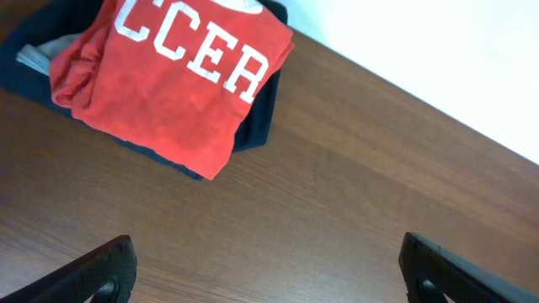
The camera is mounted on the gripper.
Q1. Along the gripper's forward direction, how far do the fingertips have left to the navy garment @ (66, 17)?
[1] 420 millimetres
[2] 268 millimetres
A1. 2

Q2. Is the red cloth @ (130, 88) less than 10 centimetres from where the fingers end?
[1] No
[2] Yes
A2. 1

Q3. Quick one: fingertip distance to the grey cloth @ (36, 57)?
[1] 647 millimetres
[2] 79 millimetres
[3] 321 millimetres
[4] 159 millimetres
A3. 3

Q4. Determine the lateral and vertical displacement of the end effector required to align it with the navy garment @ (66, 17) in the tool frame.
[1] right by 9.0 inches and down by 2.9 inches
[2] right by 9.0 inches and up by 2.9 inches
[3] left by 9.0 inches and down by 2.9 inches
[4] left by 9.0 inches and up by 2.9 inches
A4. 4

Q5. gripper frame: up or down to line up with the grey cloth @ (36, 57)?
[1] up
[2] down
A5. 1

